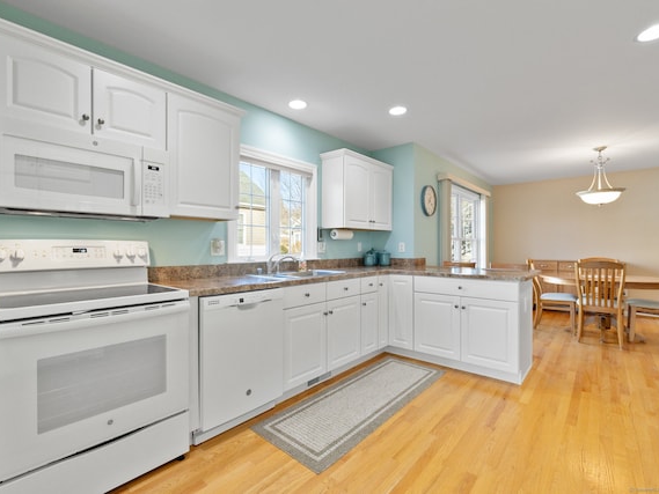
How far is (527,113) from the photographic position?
3149 millimetres

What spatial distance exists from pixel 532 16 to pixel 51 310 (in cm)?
271

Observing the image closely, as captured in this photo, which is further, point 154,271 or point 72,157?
point 154,271

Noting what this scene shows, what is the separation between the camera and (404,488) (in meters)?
1.57

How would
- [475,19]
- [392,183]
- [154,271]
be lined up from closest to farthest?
[475,19]
[154,271]
[392,183]

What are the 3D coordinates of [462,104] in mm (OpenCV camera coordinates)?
(1164, -1248, 2951)

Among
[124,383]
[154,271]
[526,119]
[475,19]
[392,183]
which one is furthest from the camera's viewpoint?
[392,183]

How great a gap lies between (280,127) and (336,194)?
0.85 metres

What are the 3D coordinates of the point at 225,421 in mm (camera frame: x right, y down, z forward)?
(-607, 1015, 1915)

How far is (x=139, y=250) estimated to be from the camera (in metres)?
2.04

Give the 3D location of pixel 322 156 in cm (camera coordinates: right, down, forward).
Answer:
(-8, -95, 349)

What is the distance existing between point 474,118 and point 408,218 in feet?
4.05

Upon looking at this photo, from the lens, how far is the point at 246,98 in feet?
8.96

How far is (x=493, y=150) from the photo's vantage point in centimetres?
435

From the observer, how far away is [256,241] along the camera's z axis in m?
2.93

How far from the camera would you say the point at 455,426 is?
211 cm

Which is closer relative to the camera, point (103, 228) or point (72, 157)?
point (72, 157)

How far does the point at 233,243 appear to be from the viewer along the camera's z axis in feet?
8.72

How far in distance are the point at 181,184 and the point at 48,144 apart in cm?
66

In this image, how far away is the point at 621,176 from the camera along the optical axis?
556 centimetres

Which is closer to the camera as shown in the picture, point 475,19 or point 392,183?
point 475,19

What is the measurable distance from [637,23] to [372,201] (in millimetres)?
2319

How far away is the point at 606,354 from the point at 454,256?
2.26 m
